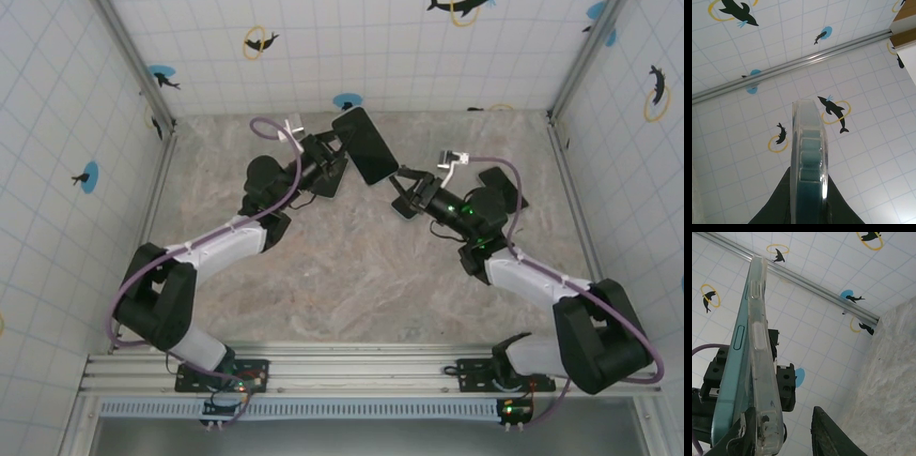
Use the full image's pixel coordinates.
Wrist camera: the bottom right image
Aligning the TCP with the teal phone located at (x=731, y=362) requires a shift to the left.
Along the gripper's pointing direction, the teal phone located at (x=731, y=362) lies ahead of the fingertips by 1.7cm.
